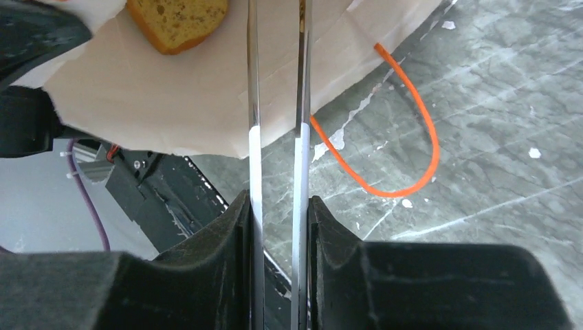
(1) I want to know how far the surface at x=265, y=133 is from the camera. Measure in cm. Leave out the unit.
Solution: 26.7
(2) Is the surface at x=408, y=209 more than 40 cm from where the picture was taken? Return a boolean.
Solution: False
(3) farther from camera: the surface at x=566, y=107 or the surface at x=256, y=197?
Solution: surface at x=566, y=107
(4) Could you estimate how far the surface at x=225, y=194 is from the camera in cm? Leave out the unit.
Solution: 32.1
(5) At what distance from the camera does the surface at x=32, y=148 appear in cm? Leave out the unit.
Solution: 27.7
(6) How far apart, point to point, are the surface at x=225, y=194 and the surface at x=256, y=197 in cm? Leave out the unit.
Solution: 20.0
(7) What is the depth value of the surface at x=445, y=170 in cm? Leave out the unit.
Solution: 23.4
